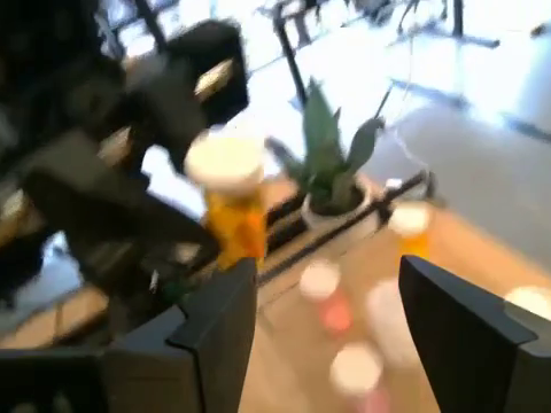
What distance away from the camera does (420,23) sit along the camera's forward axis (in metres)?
3.280

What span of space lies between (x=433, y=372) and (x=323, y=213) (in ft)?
1.415

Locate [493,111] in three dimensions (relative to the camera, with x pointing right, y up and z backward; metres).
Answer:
(1.259, 0.548, -2.059)

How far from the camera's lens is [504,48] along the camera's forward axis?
2.533 m

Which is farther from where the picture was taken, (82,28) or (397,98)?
(397,98)

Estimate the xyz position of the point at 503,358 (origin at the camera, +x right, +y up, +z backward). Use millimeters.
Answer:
(38, -26, -59)

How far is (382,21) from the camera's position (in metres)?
3.538

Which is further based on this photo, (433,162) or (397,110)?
(397,110)

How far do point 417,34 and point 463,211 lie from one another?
7.292ft

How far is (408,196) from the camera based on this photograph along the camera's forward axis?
0.363 metres

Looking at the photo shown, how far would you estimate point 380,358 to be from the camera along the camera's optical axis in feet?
0.878

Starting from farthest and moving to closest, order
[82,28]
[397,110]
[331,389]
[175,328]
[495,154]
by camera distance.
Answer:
[397,110]
[495,154]
[331,389]
[82,28]
[175,328]

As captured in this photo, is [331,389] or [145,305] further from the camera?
[145,305]

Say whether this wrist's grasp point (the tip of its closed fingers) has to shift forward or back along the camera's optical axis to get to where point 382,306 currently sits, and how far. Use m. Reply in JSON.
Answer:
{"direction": "forward", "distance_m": 0.118}

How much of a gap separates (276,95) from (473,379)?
3137 millimetres

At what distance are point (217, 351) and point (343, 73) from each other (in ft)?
10.780

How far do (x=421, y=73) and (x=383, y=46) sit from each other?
72.3cm

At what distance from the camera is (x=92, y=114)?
0.584ft

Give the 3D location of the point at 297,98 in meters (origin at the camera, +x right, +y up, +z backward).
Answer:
(0.178, 0.831, -2.846)

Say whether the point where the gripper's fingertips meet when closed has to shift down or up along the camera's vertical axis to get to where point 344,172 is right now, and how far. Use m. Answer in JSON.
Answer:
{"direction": "up", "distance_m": 0.059}

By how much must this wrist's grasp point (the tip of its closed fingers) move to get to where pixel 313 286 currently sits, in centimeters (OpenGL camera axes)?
(1.0, -3.7, -14.9)

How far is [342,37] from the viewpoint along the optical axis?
3618 millimetres

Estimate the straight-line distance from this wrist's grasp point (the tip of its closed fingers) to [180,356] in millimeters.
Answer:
61

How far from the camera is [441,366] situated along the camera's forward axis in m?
0.080

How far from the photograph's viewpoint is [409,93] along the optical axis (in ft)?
8.266

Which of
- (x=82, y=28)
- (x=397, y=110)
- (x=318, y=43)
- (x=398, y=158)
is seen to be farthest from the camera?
(x=318, y=43)

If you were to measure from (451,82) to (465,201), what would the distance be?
1.182 metres
